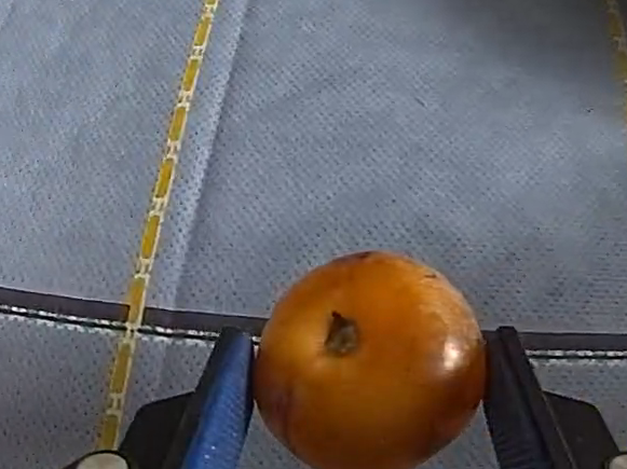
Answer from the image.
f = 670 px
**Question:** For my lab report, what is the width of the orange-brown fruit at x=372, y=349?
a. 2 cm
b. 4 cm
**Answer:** b

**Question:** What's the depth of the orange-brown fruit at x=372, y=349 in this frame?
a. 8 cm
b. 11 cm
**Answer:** b

